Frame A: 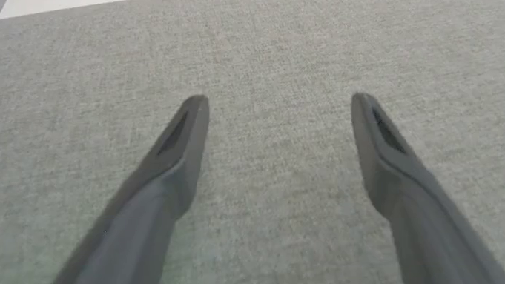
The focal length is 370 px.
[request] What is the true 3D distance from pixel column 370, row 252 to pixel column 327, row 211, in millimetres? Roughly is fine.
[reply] 19 mm
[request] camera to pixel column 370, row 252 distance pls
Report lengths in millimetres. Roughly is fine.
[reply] 117 mm
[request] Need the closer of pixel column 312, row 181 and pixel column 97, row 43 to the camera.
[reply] Pixel column 312, row 181
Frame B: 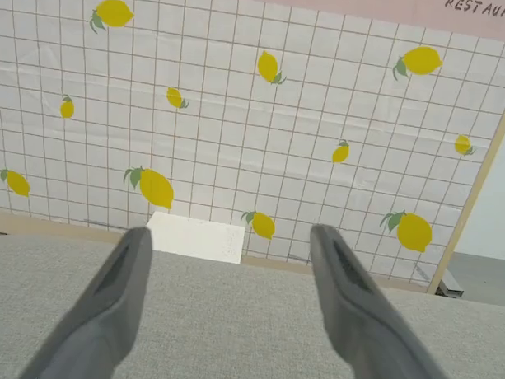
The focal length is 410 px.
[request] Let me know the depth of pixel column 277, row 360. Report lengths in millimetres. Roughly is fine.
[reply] 308 mm
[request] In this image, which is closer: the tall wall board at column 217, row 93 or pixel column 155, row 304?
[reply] Pixel column 155, row 304
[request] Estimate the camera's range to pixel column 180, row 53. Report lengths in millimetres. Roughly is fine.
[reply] 803 mm
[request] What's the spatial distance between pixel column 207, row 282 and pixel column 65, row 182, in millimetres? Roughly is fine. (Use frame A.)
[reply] 68 mm
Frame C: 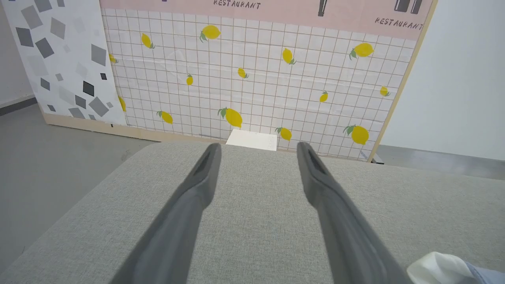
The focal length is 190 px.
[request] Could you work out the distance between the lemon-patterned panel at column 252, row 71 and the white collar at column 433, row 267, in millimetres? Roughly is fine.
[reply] 770 mm
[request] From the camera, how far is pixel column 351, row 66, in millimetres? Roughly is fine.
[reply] 758 mm
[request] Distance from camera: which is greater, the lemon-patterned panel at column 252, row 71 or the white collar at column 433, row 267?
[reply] The lemon-patterned panel
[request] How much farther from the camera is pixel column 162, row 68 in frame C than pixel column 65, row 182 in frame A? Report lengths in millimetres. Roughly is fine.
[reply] 721 mm
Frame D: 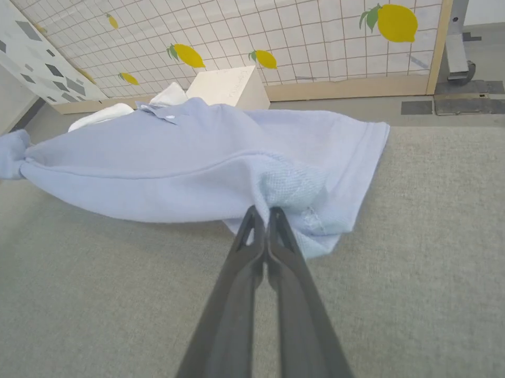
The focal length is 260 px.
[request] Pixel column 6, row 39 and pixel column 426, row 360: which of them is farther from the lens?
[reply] Pixel column 6, row 39
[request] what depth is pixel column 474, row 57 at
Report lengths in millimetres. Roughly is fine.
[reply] 662 mm
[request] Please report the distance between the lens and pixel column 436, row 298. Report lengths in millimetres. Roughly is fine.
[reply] 150 mm
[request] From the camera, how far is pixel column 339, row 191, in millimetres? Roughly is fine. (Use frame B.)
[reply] 909 mm
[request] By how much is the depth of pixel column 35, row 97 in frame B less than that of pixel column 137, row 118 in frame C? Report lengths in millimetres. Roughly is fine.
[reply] 161 mm
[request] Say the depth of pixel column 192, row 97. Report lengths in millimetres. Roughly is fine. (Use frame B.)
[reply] 837 mm
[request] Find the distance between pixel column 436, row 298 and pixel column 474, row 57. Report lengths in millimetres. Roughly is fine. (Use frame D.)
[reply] 818 mm
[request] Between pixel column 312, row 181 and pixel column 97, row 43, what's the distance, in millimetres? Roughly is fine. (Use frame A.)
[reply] 147 mm
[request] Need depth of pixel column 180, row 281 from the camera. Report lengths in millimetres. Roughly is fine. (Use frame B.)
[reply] 388 mm
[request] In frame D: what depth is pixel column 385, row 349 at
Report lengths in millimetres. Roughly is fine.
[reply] 145 mm
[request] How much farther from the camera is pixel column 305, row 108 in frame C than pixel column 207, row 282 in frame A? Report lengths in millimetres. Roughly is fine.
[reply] 748 mm
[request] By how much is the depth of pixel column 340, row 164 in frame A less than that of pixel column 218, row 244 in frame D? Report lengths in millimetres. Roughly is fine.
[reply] 83 mm
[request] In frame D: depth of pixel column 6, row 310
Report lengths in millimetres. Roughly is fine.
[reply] 276 mm
